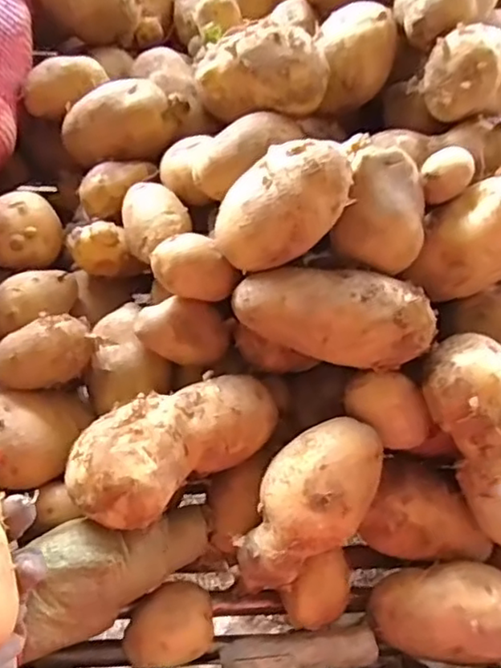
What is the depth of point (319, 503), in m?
0.378
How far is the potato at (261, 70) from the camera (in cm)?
40.9
